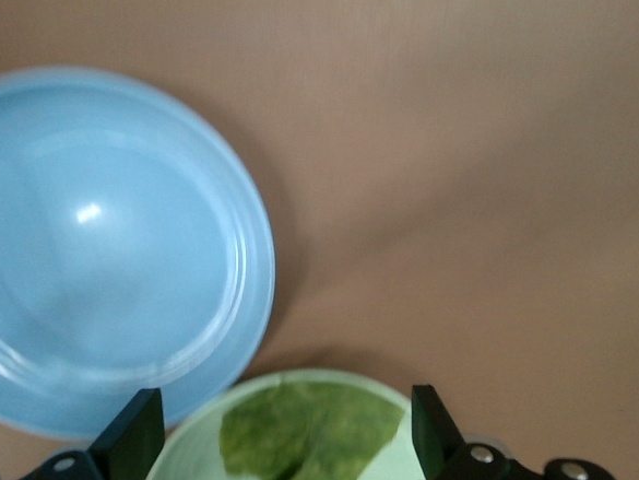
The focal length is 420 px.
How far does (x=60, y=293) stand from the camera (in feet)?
0.805

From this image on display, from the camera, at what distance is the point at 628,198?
0.885 ft

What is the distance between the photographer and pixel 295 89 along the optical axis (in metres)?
0.239

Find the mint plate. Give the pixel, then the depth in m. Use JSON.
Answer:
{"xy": [189, 471], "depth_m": 0.266}

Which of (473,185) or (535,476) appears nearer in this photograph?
(535,476)

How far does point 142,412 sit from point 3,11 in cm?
22.2

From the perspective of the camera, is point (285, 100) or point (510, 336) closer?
point (285, 100)

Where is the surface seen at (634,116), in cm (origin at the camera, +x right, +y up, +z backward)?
(19.4, 7.6, -25.9)

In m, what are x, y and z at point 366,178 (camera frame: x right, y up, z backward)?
(0.028, 0.037, -0.253)

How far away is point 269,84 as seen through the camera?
0.778 feet

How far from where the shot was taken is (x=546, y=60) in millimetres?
247

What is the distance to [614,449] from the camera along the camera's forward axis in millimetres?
310

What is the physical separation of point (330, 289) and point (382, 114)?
110mm

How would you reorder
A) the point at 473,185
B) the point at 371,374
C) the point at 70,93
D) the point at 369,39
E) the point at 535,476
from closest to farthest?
the point at 535,476
the point at 70,93
the point at 369,39
the point at 473,185
the point at 371,374

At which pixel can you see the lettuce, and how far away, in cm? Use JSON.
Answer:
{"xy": [316, 434], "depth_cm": 26.7}

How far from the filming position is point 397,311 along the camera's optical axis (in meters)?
0.272

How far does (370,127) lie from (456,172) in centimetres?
5.9

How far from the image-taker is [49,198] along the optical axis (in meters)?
0.233

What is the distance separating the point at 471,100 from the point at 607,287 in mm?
157
